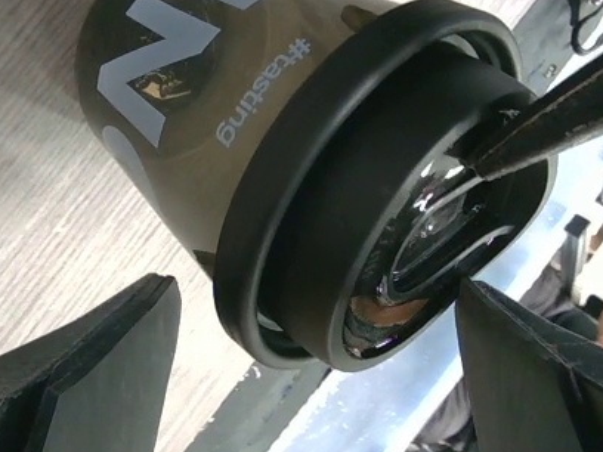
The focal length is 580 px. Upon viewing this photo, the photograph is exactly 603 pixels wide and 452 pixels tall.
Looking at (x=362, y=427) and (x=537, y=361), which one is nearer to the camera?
(x=537, y=361)

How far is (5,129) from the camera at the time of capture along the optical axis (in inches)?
6.14

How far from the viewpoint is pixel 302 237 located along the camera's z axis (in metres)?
0.101

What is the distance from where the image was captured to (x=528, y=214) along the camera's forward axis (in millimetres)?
136

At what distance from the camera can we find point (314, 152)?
0.095m

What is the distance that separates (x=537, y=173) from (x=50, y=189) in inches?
5.40

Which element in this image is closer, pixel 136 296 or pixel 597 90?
pixel 597 90

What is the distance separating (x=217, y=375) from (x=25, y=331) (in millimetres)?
133

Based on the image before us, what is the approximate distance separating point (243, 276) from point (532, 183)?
2.79 inches

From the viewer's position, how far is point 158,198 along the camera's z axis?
12.6 centimetres

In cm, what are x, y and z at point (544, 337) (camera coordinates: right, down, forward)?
(4.1, 1.9, 9.7)

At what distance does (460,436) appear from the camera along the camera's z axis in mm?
1070

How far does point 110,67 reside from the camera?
0.137 m

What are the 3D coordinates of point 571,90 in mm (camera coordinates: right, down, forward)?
(41, -20, 85)

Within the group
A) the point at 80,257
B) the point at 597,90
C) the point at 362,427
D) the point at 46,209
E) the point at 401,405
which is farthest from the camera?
the point at 401,405

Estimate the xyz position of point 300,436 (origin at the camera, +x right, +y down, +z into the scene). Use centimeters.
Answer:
(0.0, 16.6, 46.0)

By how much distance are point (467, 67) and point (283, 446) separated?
39.3cm

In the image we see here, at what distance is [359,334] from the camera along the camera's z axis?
4.71 inches

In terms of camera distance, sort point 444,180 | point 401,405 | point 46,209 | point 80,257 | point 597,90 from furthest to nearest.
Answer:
point 401,405 > point 80,257 > point 46,209 > point 444,180 > point 597,90

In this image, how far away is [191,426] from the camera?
0.327 m

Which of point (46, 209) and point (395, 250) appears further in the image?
point (46, 209)

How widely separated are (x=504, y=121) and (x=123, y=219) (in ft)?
0.462

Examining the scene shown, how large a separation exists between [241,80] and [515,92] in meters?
0.051
